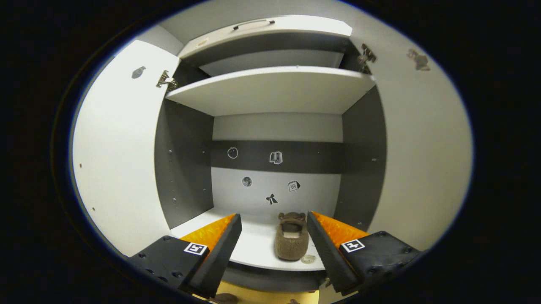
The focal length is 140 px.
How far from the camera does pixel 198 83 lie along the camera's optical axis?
228 millimetres

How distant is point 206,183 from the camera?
48.0 cm

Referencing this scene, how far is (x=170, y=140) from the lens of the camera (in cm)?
30.1

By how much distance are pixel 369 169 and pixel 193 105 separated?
0.520 m

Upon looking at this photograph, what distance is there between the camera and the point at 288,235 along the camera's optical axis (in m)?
0.293

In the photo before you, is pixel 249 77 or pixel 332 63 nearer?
pixel 249 77

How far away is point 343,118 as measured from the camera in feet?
1.309

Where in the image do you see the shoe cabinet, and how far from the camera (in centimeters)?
(186, 139), 36.6 centimeters

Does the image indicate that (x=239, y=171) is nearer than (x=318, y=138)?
No

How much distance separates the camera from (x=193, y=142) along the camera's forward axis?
40.2 centimetres

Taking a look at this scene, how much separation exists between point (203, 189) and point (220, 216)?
0.453ft

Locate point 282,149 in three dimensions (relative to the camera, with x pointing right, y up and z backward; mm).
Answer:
(38, 25, -459)

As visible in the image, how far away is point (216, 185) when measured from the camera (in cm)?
51.0

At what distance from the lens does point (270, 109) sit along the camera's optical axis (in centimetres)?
42.7

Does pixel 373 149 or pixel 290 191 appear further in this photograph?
pixel 290 191

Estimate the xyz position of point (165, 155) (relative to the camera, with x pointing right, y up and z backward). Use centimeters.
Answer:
(-29.1, 0.0, -28.2)

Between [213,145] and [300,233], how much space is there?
1.538 ft

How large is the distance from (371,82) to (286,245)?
1.388ft
